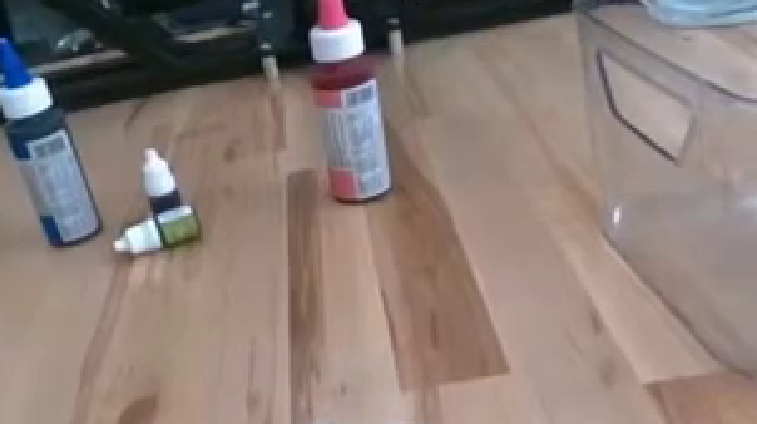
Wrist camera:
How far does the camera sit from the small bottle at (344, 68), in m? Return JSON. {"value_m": 0.425}
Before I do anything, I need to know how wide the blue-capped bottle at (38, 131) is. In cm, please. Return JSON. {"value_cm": 3.4}
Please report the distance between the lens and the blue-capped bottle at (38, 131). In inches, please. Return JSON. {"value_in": 18.0}
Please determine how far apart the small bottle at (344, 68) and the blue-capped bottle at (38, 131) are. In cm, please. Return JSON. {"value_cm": 17.5}
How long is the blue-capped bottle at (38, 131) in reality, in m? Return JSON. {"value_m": 0.120}
